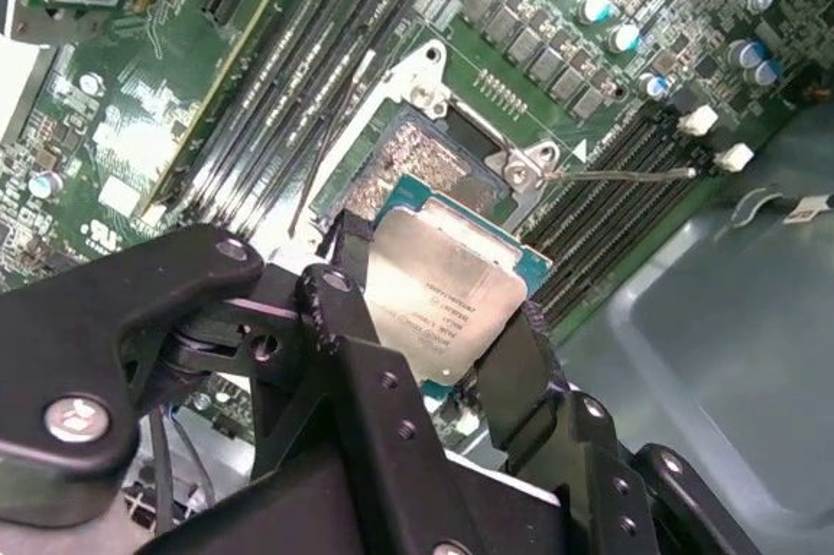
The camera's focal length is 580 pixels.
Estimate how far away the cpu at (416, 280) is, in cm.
15.8
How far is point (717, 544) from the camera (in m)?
0.099
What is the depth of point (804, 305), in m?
0.169
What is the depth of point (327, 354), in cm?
9.4
